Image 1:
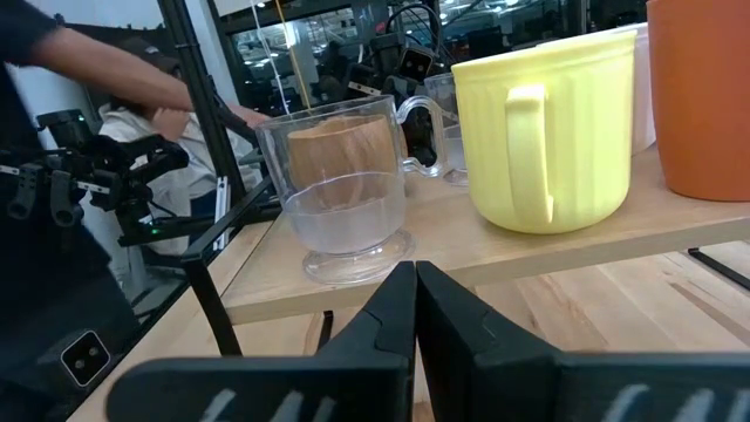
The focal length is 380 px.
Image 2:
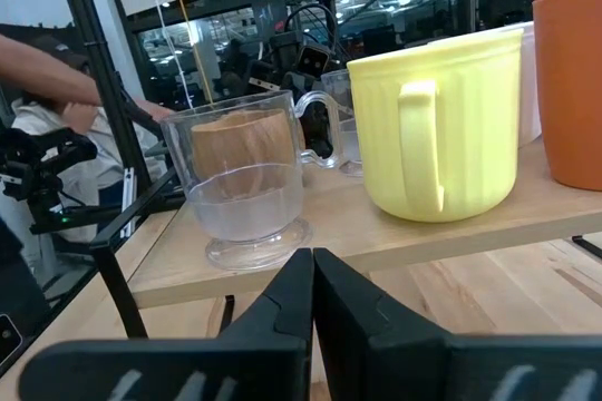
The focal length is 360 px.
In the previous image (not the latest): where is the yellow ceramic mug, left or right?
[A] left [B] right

[B] right

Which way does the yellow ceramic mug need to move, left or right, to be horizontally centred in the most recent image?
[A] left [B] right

[A] left

